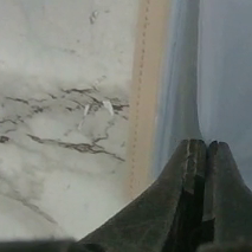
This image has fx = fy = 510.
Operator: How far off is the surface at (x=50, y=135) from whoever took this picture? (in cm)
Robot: ~22.2 centimeters
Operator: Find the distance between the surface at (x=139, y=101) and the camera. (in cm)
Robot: ~20.1 centimeters
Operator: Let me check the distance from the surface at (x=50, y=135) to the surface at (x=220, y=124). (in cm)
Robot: ~7.7 centimeters
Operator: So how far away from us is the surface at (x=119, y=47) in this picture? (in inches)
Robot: ~7.8 inches
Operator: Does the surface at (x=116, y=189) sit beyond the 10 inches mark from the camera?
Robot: no
